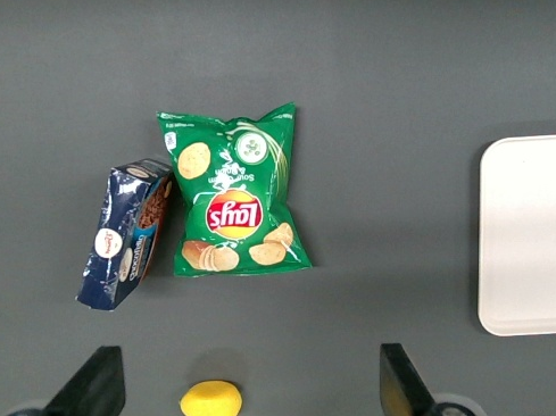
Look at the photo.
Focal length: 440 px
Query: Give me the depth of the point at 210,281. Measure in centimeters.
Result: Maybe 56.8 centimeters.
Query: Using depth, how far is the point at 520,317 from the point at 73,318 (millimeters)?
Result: Approximately 581 millimeters.
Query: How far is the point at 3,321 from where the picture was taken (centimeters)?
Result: The point at 3,321 sits about 57.4 centimeters away.
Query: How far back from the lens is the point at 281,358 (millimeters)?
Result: The depth is 587 millimeters.
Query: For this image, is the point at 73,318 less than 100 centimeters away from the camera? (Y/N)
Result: Y.
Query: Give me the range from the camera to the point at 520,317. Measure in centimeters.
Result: The point at 520,317 sits about 57.0 centimeters away.
